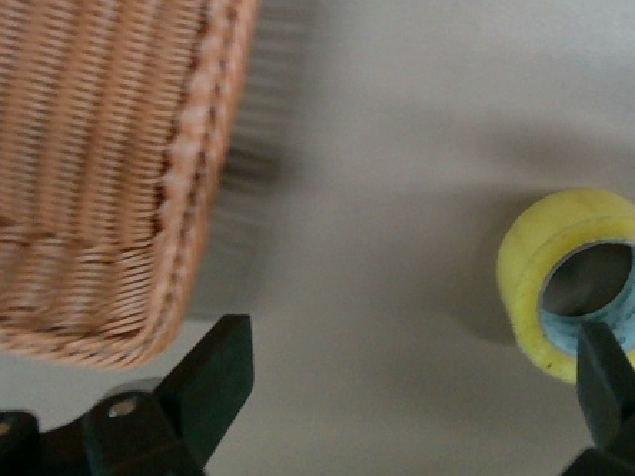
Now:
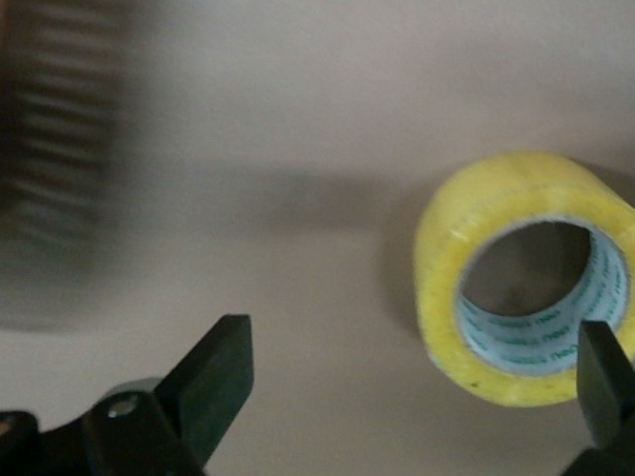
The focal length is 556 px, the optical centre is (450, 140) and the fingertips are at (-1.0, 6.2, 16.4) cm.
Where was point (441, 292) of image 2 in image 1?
[529, 294]
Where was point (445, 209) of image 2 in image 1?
[528, 233]
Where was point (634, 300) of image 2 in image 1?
out of view
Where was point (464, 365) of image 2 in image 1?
[541, 350]
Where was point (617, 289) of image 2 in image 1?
out of view
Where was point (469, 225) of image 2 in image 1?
[549, 245]
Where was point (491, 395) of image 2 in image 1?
[560, 374]
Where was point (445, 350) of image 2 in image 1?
[529, 339]
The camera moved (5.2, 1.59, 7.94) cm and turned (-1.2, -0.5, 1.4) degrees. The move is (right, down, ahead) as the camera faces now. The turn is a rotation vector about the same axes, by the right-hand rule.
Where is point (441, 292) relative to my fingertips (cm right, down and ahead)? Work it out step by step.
Same point in image 1: (529, 294)
Lens distortion: small
Without the rotation = (529, 294) rotated by (1.2, 0.5, -1.4) degrees = (537, 280)
Disparity in x = 537 - 441 = 96 px
Pixels from centre = 537 - 450 = 87 px
Depth = (focal length × move right - pixels from centre × move ahead) / disparity = (556 × 5.2 - 87 × 7.94) / 96 = (2891.2 - 690.78) / 96 = 2200.42 / 96 = 22.9 cm
Right of the camera = (x - centre x) × depth / focal length = (441 - 450) × 22.9 / 556 = -0.4 cm
Down from the camera = (y - centre y) × depth / focal length = (292 - 140) × 22.9 / 556 = 6.3 cm
Offset = (right, down, depth) - fingertips = (-0.4, 6.3, 22.9) - (-1.0, 6.2, 16.4) = (0.6, 0.1, 6.5) cm
Is that point where the fingertips would close? no
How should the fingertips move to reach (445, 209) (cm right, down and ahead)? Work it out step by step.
Same point in image 1: (528, 233)
Lens distortion: small
Without the rotation = (528, 233) rotated by (1.2, 0.5, -1.4) degrees = (535, 219)
Disparity in x = 535 - 445 = 90 px
Pixels from centre = 535 - 450 = 85 px
Depth = (focal length × move right - pixels from centre × move ahead) / disparity = (556 × 5.2 - 85 × 7.94) / 90 = (2891.2 - 674.9) / 90 = 2216.3 / 90 = 24.6 cm
Right of the camera = (x - centre x) × depth / focal length = (445 - 450) × 24.6 / 556 = -0.2 cm
Down from the camera = (y - centre y) × depth / focal length = (209 - 140) × 24.6 / 556 = 3.1 cm
Offset = (right, down, depth) - fingertips = (-0.2, 3.1, 24.6) - (-1.0, 6.2, 16.4) = (0.8, -3.1, 8.2) cm
Is that point where the fingertips would close? no
